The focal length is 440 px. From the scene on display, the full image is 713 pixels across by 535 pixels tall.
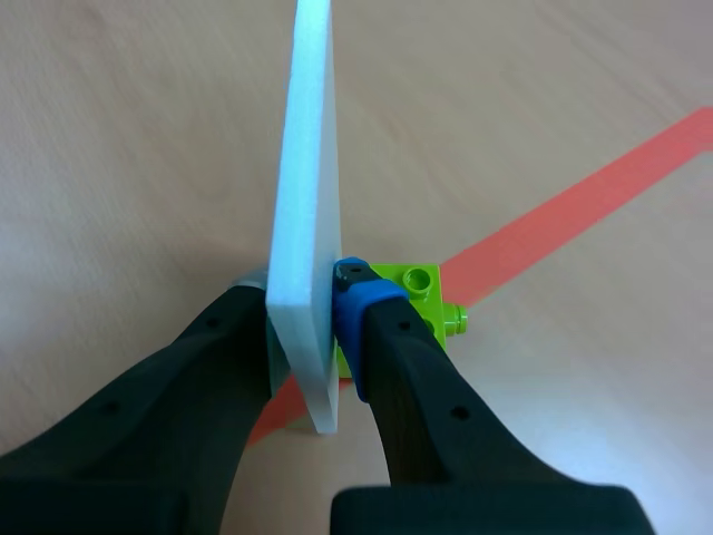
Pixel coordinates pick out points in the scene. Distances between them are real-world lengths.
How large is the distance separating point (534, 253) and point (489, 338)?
0.05 m

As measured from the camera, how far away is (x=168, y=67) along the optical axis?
21.3 centimetres

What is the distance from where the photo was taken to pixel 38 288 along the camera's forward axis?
6.06 inches

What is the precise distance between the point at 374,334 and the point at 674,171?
21.3cm

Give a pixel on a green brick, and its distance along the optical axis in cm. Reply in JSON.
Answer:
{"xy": [421, 298], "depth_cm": 13.6}

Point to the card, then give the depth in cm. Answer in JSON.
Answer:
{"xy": [305, 191], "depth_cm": 7.4}

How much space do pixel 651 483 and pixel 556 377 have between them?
0.148ft

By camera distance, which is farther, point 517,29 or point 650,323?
point 517,29

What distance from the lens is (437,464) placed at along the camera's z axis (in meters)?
0.06

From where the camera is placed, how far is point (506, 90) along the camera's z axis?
234mm

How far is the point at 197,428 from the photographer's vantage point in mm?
75

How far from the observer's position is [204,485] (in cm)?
7.6

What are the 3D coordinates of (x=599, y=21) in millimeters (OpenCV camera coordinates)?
(152, -157, 277)

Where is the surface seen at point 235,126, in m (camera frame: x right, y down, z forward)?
(-0.059, -0.064, 0.200)

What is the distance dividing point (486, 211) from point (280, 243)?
0.14 m

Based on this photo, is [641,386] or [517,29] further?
[517,29]

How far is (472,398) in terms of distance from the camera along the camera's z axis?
0.218 ft

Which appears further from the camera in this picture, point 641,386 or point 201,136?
point 201,136

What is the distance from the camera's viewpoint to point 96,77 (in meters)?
0.20
